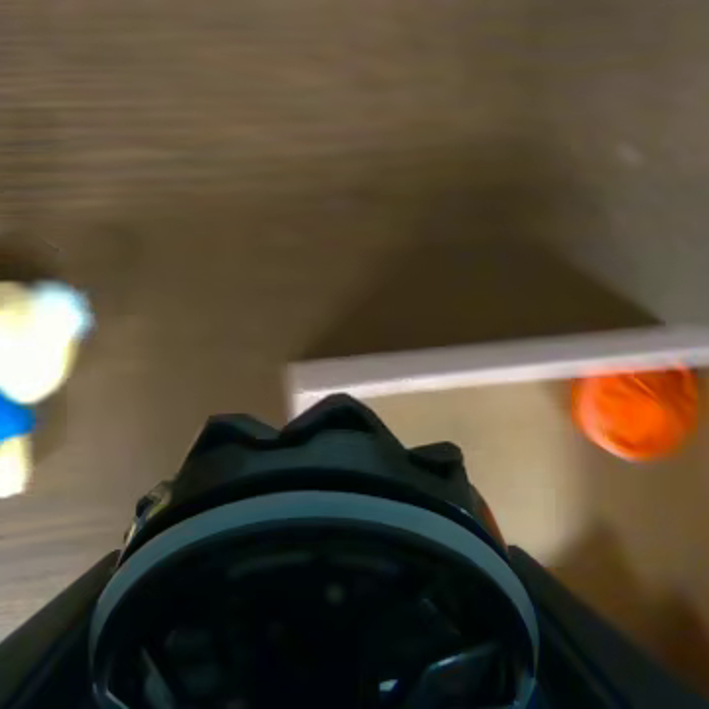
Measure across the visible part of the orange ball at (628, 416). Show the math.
Physical span ≈ 5.3 cm
Edge pixels: (576, 421), (698, 411)
Apparent span = √((698 − 576)² + (421 − 411)²) = 122 px
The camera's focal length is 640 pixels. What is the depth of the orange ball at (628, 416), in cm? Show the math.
Depth = focal length × physical span / apparent span = 640 × 5.3 / 122 = 27.8 cm
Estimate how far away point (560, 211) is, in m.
0.300
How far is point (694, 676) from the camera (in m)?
0.304
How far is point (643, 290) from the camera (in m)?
0.305
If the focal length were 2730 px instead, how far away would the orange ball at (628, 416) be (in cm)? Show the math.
Depth = focal length × physical span / apparent span = 2730 × 5.3 / 122 = 118.6 cm
